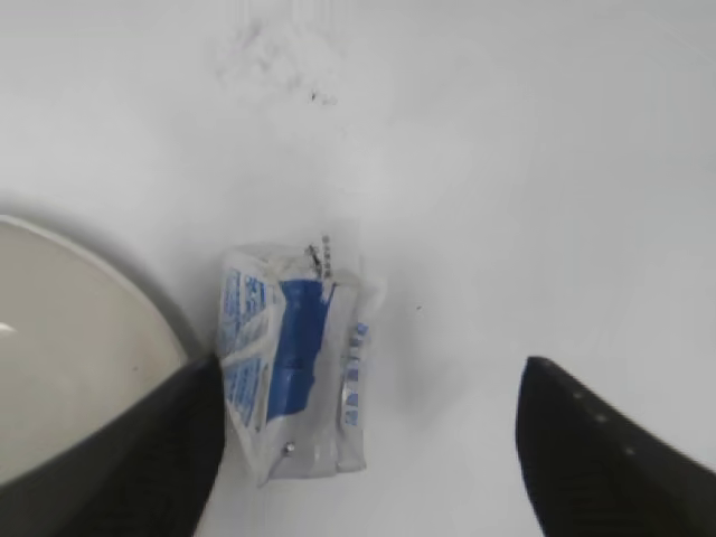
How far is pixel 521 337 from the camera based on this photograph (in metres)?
0.340

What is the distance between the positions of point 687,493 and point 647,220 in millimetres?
330

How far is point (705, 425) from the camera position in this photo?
0.400m

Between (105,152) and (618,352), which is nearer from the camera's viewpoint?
(105,152)

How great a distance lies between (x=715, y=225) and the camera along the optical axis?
38.2cm

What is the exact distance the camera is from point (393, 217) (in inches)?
11.81

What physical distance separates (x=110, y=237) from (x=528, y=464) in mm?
210

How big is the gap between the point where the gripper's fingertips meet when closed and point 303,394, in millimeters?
53

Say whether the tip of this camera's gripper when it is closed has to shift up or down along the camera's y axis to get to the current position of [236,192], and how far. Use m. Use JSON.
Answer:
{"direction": "up", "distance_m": 0.060}

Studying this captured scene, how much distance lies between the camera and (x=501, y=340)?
33.5 centimetres

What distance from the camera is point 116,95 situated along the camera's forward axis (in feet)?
0.806

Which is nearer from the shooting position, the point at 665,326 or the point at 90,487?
the point at 90,487

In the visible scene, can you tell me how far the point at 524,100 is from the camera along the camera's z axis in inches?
12.53

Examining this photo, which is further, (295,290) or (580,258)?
(580,258)

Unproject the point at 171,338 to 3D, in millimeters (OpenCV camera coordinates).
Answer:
(-83, 39, 247)

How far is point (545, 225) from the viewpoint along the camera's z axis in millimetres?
334

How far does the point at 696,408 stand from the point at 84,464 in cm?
43.1

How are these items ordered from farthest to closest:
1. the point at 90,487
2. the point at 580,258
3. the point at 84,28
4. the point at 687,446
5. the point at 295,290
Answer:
the point at 687,446 > the point at 580,258 > the point at 84,28 > the point at 295,290 > the point at 90,487

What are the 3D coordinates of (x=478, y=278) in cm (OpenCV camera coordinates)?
(7.1, 1.6, 32.3)

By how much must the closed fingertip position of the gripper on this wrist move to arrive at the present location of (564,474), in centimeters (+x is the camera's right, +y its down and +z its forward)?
(3.4, 0.7, -2.4)

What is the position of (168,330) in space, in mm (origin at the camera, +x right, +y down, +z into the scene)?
(-85, 36, 247)

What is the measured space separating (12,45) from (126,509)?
0.225 m

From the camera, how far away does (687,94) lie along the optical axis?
359 millimetres

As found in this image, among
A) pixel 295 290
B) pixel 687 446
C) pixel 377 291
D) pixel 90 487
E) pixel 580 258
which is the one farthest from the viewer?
pixel 687 446

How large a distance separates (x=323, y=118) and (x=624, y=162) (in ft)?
0.650

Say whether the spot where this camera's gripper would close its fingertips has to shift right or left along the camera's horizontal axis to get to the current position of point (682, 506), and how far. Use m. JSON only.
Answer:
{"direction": "right", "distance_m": 0.037}

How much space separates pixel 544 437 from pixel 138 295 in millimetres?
192
